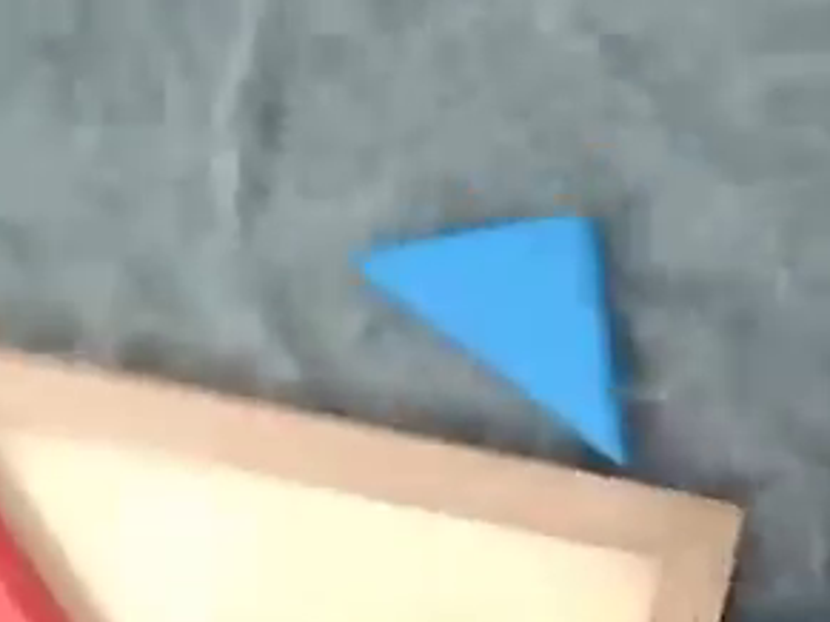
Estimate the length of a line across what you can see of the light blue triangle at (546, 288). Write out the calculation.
Real span ~ 2.4 cm
Endpoints: (489, 367), (592, 227)
Apparent span = sqrt((592 - 489)**2 + (367 - 227)**2) = 174 px
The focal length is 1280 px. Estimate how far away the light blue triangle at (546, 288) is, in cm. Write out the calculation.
Distance = focal length * real span / apparent span = 1280 * 2.4 / 174 = 17.7 cm
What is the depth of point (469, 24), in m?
0.184
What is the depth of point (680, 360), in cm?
18.4
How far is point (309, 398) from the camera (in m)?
0.186
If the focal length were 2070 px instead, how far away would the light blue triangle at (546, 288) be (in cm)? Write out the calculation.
Distance = focal length * real span / apparent span = 2070 * 2.4 / 174 = 28.6 cm
